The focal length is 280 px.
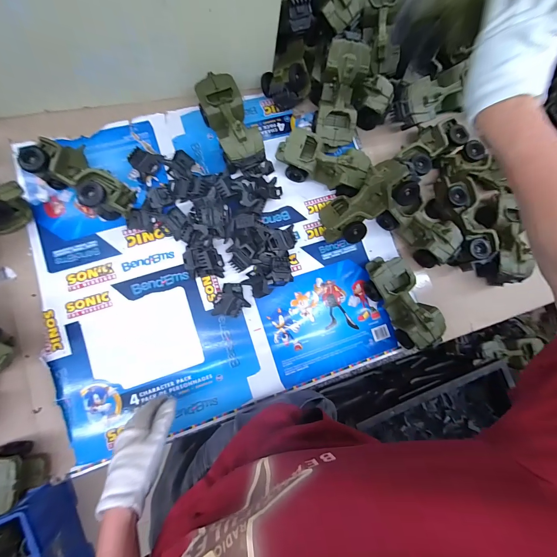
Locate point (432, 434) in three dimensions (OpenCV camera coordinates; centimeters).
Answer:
(40.4, 40.7, 74.1)

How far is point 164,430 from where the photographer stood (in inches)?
15.79

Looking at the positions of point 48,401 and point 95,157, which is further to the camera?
point 95,157

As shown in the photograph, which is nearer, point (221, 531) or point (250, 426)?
point (221, 531)

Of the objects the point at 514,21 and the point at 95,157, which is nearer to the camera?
the point at 514,21

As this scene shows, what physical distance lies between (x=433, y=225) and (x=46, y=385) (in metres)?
0.765

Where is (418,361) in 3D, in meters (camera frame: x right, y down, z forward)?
(0.453, 0.269, 0.915)

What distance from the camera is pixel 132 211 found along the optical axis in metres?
0.547

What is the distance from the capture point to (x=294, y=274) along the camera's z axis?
583 mm

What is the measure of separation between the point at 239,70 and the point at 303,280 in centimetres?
46.1

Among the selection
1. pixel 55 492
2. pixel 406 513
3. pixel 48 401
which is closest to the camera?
pixel 406 513

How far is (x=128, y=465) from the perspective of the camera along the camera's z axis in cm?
36.2

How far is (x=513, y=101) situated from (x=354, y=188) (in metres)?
0.273

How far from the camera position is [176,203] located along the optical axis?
1.844ft

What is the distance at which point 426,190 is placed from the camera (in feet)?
2.064

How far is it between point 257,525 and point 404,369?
2.427ft

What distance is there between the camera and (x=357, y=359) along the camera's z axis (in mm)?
576

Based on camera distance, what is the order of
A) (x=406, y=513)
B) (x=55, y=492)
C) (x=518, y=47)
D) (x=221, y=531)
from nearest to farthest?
(x=406, y=513), (x=221, y=531), (x=518, y=47), (x=55, y=492)

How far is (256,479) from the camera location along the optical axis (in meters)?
0.290

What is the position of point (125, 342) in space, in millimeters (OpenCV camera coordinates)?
(-285, 120, 527)

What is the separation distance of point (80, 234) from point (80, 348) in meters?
0.215

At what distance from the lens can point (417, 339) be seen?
529 mm

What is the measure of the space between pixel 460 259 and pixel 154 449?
0.637 meters
